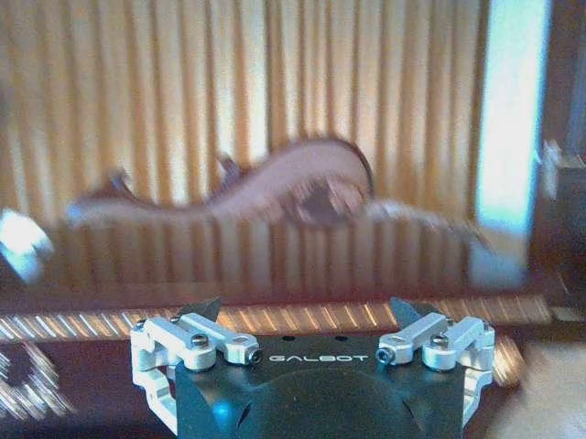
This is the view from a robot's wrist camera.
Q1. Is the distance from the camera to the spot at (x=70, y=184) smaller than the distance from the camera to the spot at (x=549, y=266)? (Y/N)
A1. N.

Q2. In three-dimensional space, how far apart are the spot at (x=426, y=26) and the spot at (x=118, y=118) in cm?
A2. Roughly 218 cm.

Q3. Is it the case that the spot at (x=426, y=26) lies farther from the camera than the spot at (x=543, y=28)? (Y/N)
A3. Y.

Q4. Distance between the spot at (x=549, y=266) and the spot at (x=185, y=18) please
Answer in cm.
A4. Roughly 255 cm.

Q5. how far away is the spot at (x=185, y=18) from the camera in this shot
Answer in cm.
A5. Roughly 230 cm.

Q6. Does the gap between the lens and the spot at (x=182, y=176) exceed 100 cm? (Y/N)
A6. Y.

